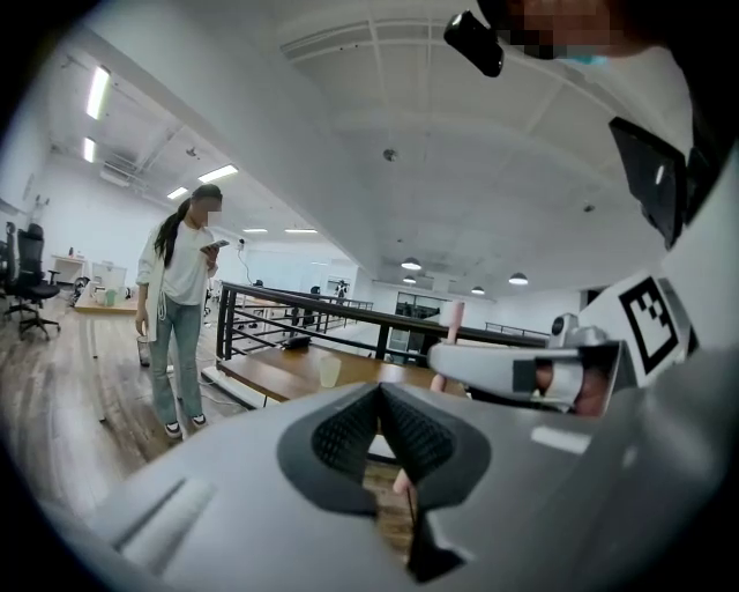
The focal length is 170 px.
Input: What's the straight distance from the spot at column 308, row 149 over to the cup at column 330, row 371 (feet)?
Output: 8.0
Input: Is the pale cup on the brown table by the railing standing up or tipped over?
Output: The cup is standing upright.
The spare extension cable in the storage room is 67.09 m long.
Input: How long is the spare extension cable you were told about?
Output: The spare extension cable is 67.09 m long.
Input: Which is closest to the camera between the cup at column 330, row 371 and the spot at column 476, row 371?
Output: spot at column 476, row 371
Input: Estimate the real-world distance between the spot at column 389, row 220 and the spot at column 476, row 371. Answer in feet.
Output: 15.6
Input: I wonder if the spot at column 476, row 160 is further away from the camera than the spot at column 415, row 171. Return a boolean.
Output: false
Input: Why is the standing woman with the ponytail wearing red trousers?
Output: Her trousers are blue, not red.
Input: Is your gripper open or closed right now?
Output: Your gripper is closed, with its fingertips meeting.
